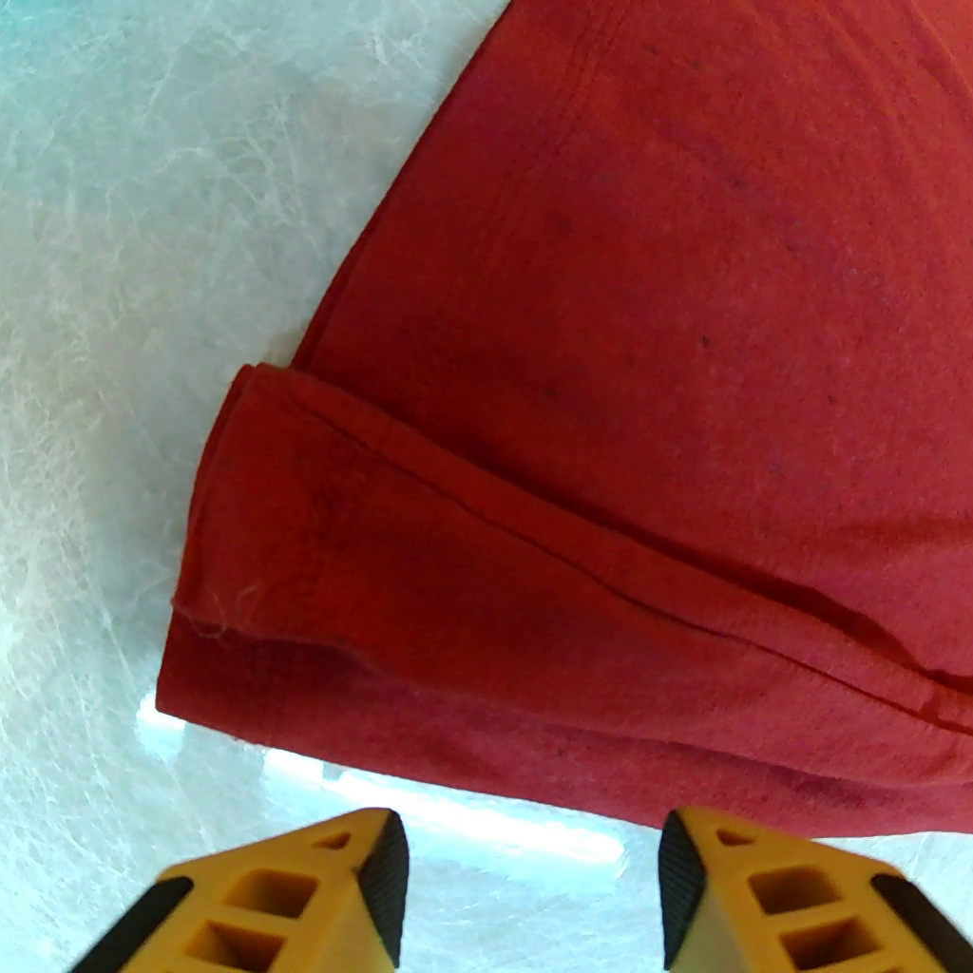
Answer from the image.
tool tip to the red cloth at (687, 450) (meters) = 0.082
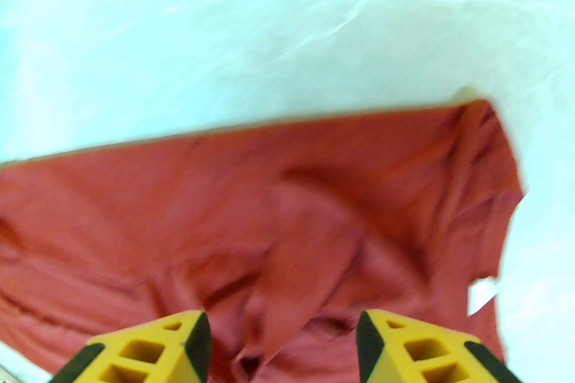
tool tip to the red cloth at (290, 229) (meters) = 0.115
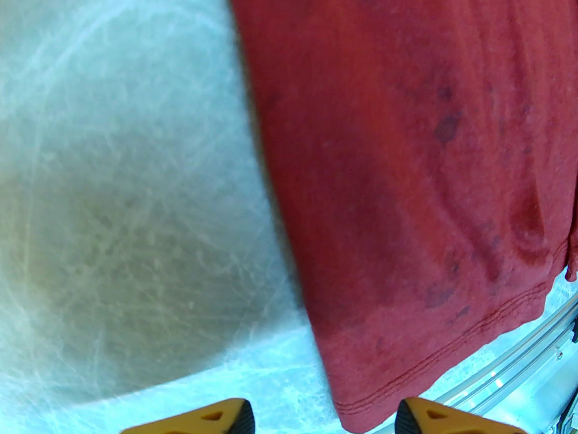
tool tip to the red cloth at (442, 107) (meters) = 0.096
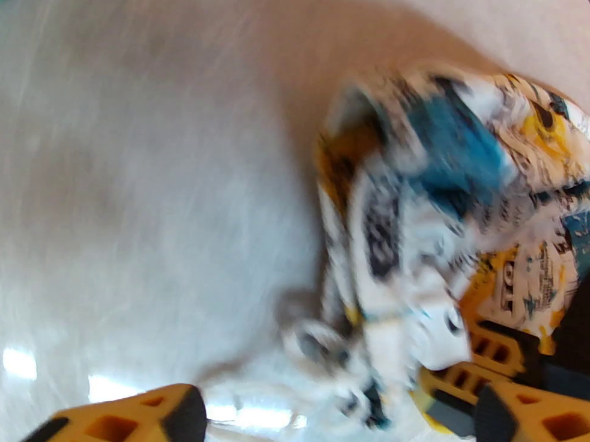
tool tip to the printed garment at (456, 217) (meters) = 0.104
